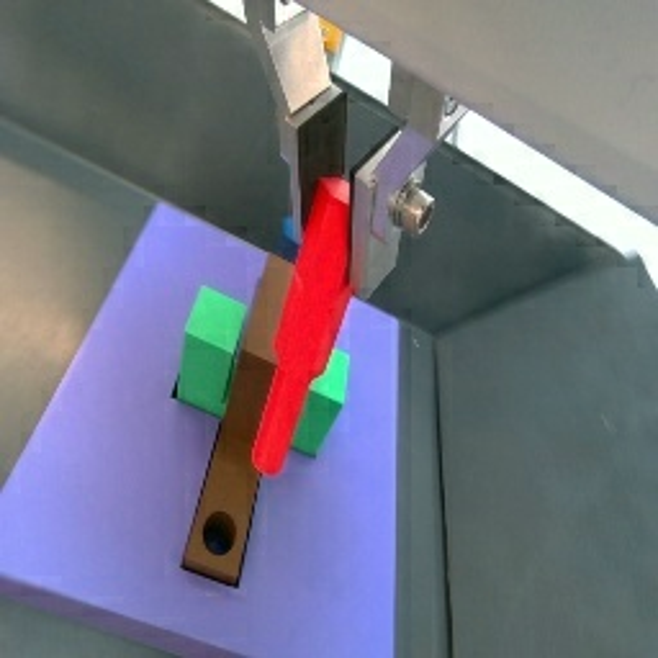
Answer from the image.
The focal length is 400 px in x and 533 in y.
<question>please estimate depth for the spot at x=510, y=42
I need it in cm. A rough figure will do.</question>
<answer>6 centimeters</answer>
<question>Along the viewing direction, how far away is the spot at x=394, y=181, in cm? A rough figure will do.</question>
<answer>11 centimeters</answer>
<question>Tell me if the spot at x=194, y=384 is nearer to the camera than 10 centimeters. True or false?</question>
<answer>False</answer>
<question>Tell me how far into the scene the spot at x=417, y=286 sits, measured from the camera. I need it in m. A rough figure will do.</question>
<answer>0.45 meters</answer>
